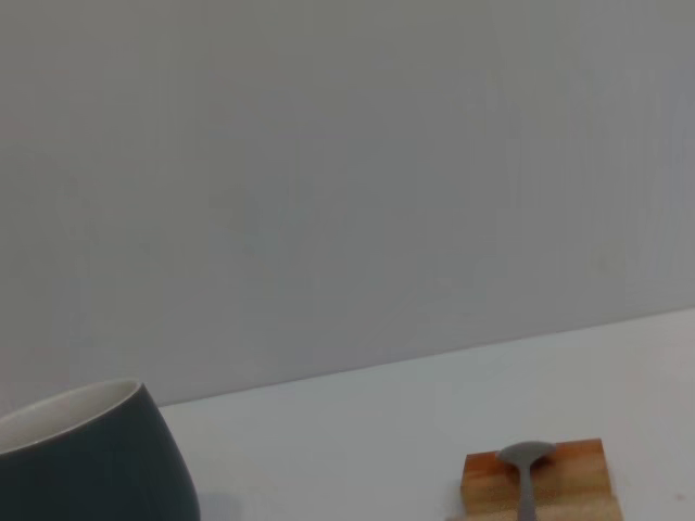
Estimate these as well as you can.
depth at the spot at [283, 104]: 49 centimeters
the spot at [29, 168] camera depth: 55 centimeters
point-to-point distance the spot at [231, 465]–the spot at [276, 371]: 14 centimeters
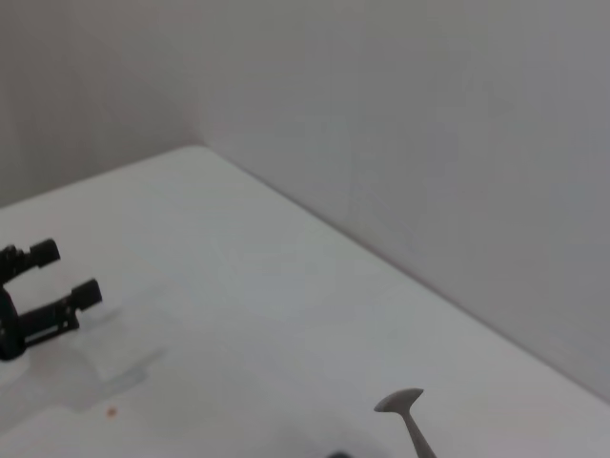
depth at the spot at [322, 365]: 50 centimeters
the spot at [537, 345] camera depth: 52 centimeters
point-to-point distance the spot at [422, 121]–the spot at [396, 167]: 6 centimeters
